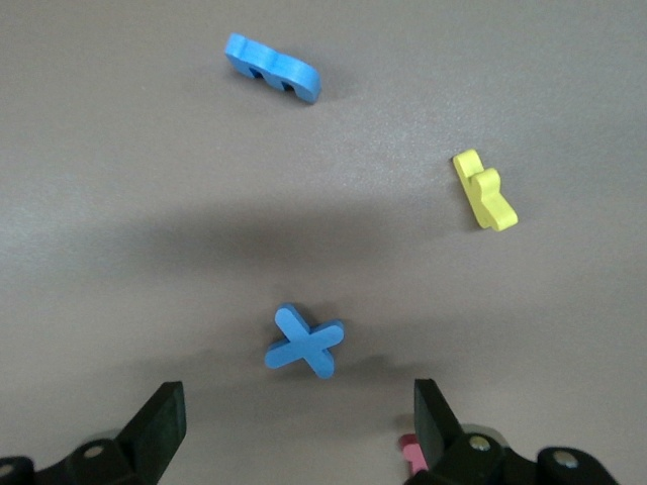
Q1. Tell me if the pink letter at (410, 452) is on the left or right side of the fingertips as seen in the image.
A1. right

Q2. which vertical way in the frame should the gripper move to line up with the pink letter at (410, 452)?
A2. down

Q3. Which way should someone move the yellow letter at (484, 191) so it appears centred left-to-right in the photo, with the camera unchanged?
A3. left

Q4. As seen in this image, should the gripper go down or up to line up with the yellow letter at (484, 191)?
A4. up

